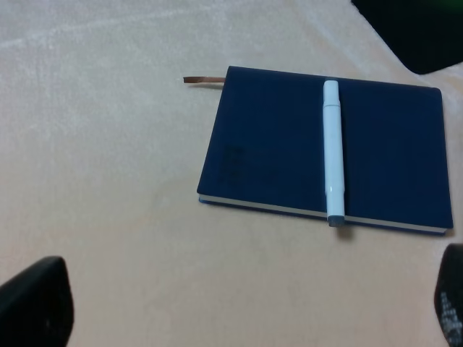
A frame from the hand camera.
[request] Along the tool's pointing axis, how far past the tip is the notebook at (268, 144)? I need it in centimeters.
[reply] 27.2 cm.
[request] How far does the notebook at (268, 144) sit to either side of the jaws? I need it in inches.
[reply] Right by 1.1 in.
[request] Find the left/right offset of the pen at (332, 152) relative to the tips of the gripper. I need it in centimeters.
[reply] Right by 8.1 cm.
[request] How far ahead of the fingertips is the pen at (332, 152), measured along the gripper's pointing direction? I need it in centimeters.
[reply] 25.0 cm.
